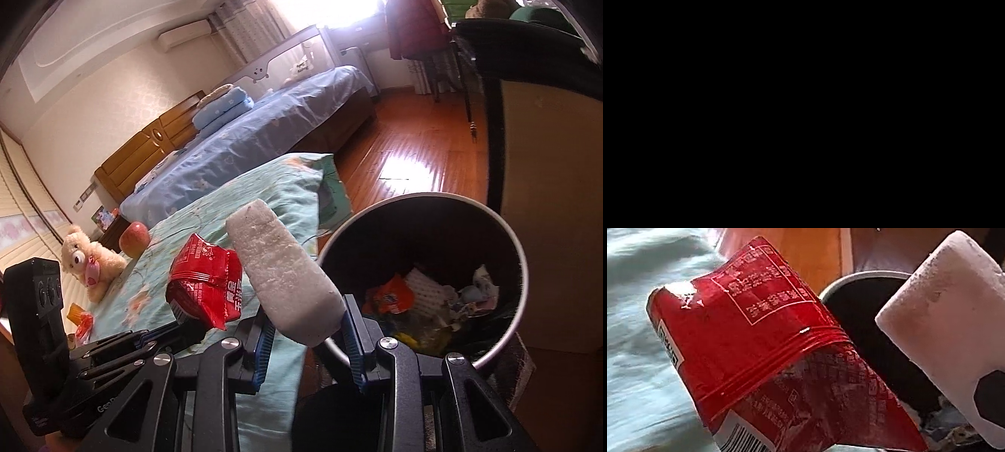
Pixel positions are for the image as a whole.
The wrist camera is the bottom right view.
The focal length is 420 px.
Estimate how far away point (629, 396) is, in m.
0.178
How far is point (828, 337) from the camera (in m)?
0.104
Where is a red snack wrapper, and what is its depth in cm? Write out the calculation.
Location: (775, 352)
Edges: (698, 416), (849, 338)
Apparent size = √((849 − 698)² + (416 − 338)²) = 170 px
Real size ≈ 4.3 cm
Depth = focal length × real size / apparent size = 420 × 4.3 / 170 = 10.6 cm
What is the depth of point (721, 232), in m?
1.205
